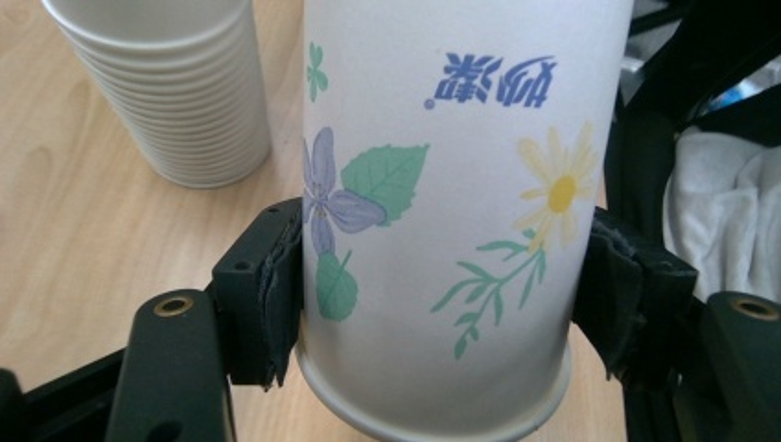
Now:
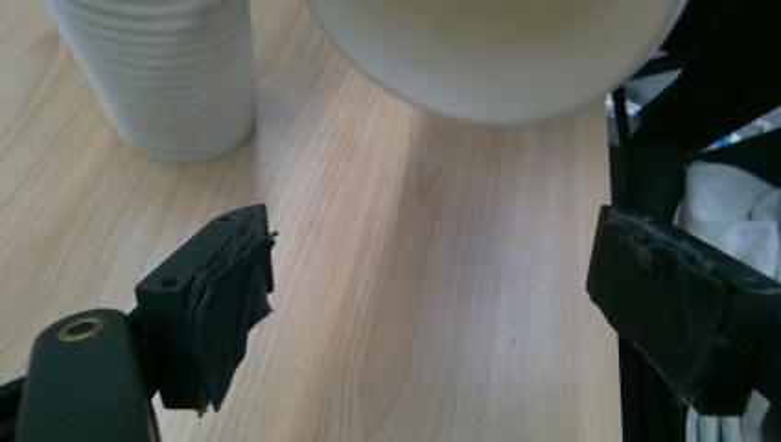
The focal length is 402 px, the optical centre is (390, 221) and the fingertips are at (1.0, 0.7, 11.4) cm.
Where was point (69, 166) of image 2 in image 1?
[117, 203]
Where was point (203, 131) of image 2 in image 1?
[228, 160]
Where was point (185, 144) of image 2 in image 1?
[212, 173]
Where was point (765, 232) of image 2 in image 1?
[746, 200]
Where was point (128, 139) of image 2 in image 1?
[163, 174]
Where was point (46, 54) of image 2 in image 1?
[82, 101]
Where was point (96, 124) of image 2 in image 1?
[134, 162]
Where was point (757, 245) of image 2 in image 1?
[739, 213]
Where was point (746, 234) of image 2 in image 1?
[729, 204]
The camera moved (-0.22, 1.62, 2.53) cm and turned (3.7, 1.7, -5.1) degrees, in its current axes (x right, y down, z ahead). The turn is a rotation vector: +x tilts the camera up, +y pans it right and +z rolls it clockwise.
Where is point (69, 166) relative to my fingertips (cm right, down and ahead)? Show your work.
In image 1: (117, 203)
Lens distortion: small
With the camera's turn undone = (117, 203) rotated by (-3.7, -1.7, 5.1) degrees = (102, 204)
Disparity in y = 204 − 166 = 38 px
Pixels from centre = 204 − 221 = -17 px
Depth = (focal length × move down − pixels from centre × move ahead) ÷ disparity = (402 × 1.62 − (-17) × 2.53) ÷ 38 = (651.24 − (-43.01)) ÷ 38 = 694.25 ÷ 38 = 18.3 cm
Right of the camera ≈ -14.8 cm
Down from the camera ≈ -2.5 cm
From the fingertips = (right, down, depth) − fingertips = (-14.8, -2.5, 18.3) − (1.0, 0.7, 11.4) = (-15.8, -3.2, 6.9) cm
Would closing now pinch that exact spot? no
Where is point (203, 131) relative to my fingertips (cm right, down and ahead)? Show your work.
In image 1: (228, 160)
Lens distortion: small
With the camera's turn undone = (228, 160) rotated by (-3.7, -1.7, 5.1) degrees = (220, 171)
Disparity in y = 171 − 131 = 40 px
Pixels from centre = 171 − 221 = -50 px
Depth = (focal length × move down − pixels from centre × move ahead) ÷ disparity = (402 × 1.62 − (-50) × 2.53) ÷ 40 = (651.24 − (-126.5)) ÷ 40 = 777.74 ÷ 40 = 19.4 cm
Right of the camera = (x − centre x) × depth ÷ focal length = (203 − 390) × 19.4 ÷ 402 = -9.0 cm
Down from the camera = (y − centre y) × depth ÷ focal length = (131 − 221) × 19.4 ÷ 402 = -4.3 cm
From the fingertips = (right, down, depth) − fingertips = (-9.0, -4.3, 19.4) − (1.0, 0.7, 11.4) = (-10.0, -5.0, 8.0) cm
Would closing now pinch that exact spot? no
